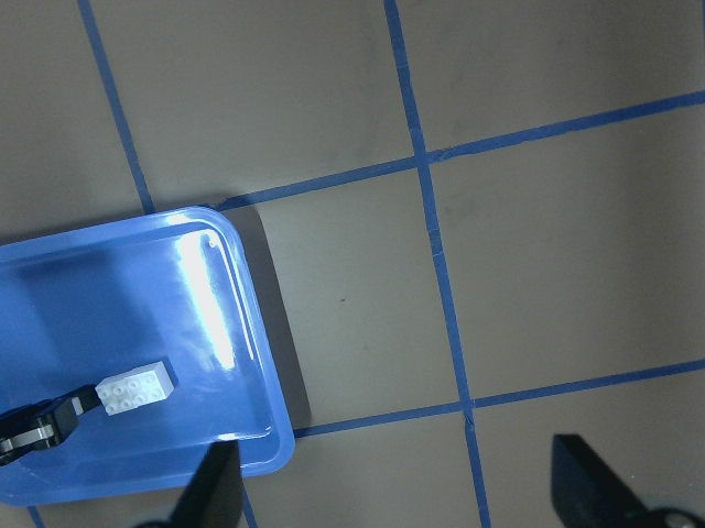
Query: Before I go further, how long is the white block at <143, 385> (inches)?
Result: Maybe 2.7 inches.
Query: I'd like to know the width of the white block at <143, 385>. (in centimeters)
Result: Best guess: 3.5 centimeters.
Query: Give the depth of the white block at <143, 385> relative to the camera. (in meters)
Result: Looks like 0.486 meters.
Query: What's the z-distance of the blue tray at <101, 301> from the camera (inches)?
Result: Around 19.2 inches.
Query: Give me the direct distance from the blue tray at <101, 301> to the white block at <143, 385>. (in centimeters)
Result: That's roughly 8.9 centimeters.
